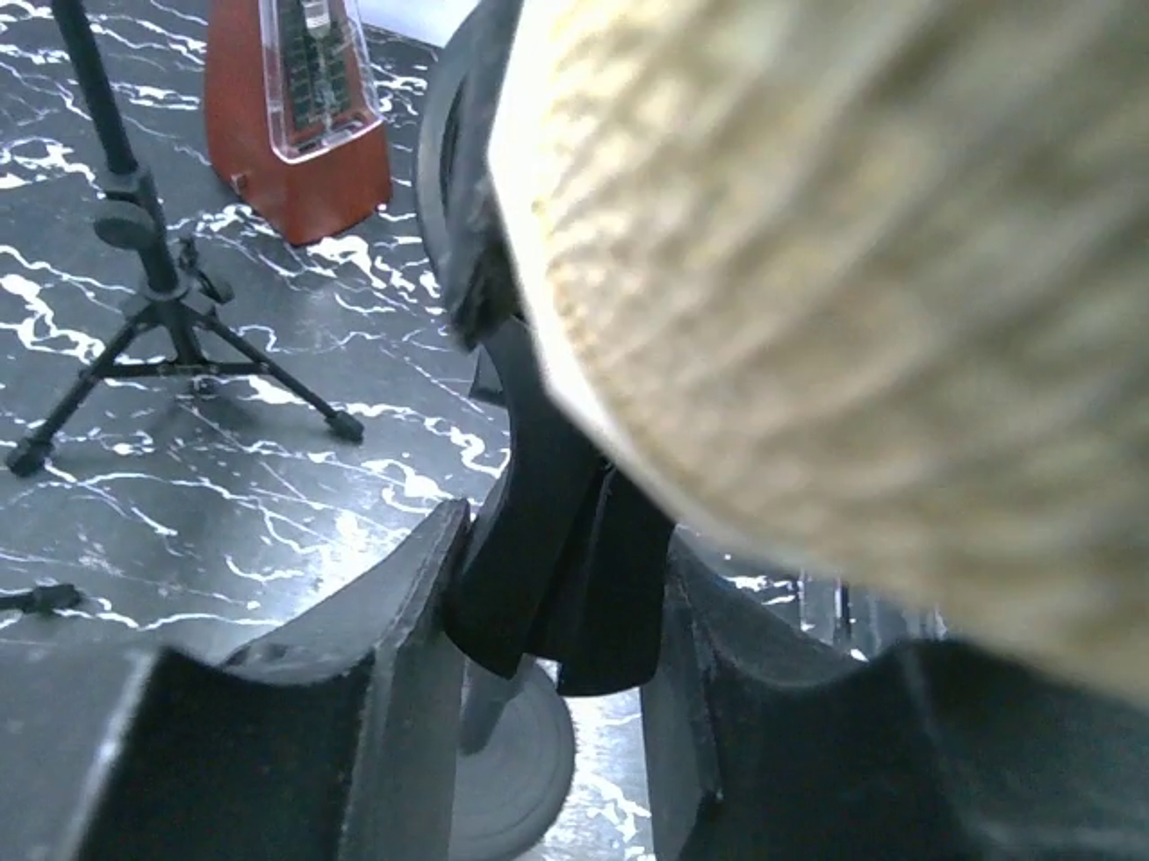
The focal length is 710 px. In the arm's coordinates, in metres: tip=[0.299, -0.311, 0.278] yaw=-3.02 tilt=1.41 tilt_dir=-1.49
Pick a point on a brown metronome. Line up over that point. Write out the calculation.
Brown metronome: pixel (297, 139)
Going straight down, the gripper lands at: (435, 716)
Gap right in the image ~ -0.124 m
Gap up in the image ~ 0.325 m
Image right, in the arm's axes = (cos(yaw), sin(yaw)) = (cos(-3.02), sin(-3.02)) = (-0.993, -0.121)
Image up, in the arm's axes = (-sin(yaw), cos(yaw)) = (0.121, -0.993)
Move = gap right * image right + gap up * image up = -0.124 * (-0.993, -0.121) + 0.325 * (0.121, -0.993) = (0.162, -0.308) m
Target = tip + move = (0.299, -0.311) + (0.162, -0.308) = (0.461, -0.619) m
Length of the move = sqrt(0.162**2 + (-0.308)**2) = 0.348 m
Lined up already (within 0.02 m)? 0.348 >= 0.02, so no
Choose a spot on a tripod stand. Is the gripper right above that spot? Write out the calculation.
Tripod stand: pixel (182, 291)
Going straight down, the gripper lands at: (435, 716)
Gap right in the image ~ -0.151 m
Gap up in the image ~ 0.180 m
Image right, in the arm's axes = (cos(yaw), sin(yaw)) = (cos(-3.02), sin(-3.02)) = (-0.993, -0.121)
Image up, in the arm's axes = (-sin(yaw), cos(yaw)) = (0.121, -0.993)
Move = gap right * image right + gap up * image up = -0.151 * (-0.993, -0.121) + 0.180 * (0.121, -0.993) = (0.172, -0.160) m
Target = tip + move = (0.299, -0.311) + (0.172, -0.160) = (0.471, -0.471) m
Length of the move = sqrt(0.172**2 + (-0.160)**2) = 0.235 m
Lined up (within 0.02 m)? 0.235 >= 0.02, so no
